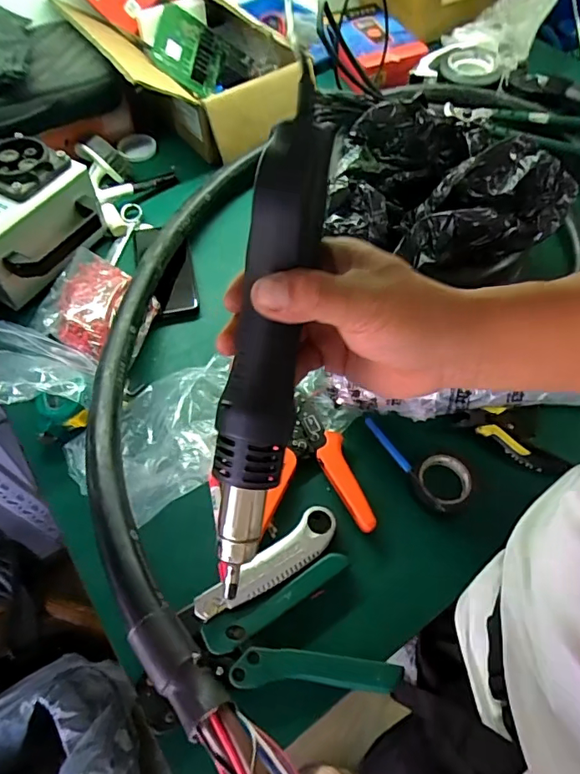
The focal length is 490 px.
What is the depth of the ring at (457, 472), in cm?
51.2
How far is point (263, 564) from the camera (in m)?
0.454
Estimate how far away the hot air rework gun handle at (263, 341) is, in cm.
25.5
